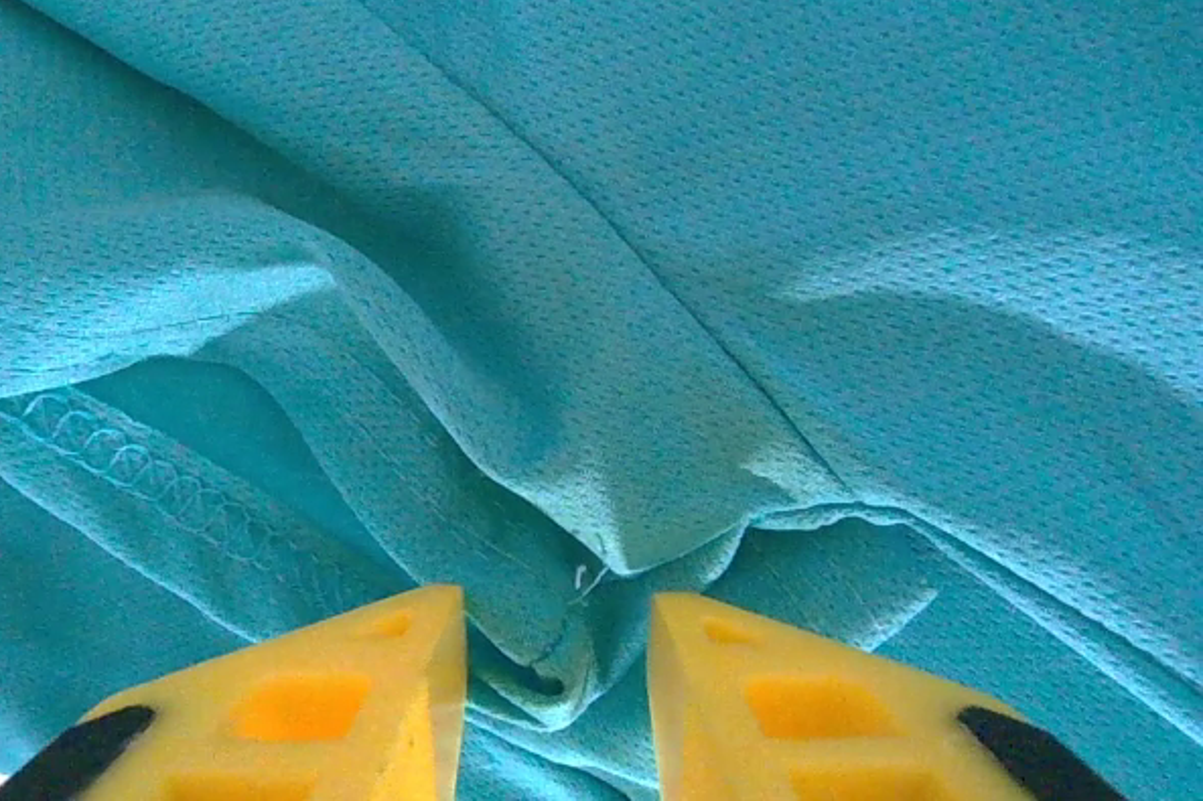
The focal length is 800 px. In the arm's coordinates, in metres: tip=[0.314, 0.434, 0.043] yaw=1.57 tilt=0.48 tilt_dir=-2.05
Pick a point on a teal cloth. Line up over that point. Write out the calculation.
Teal cloth: pixel (615, 132)
Where the gripper would land: (575, 607)
Error right in the image: about 0.004 m
Error up in the image: about 0.056 m
Image right, in the arm's axes = (cos(yaw), sin(yaw)) = (cos(1.57), sin(1.57)) = (0.001, 1.000)
Image up, in the arm's axes = (-sin(yaw), cos(yaw)) = (-1.000, 0.001)
Move = error right * image right + error up * image up = 0.004 * (0.001, 1.000) + 0.056 * (-1.000, 0.001) = (-0.056, 0.004) m
Target = tip + move = (0.314, 0.434) + (-0.056, 0.004) = (0.258, 0.438) m
Length of the move = sqrt((-0.056)^2 + 0.004^2) = 0.056 m
Lined up to begin with (within 0.02 m)? 0.056 >= 0.02, so no
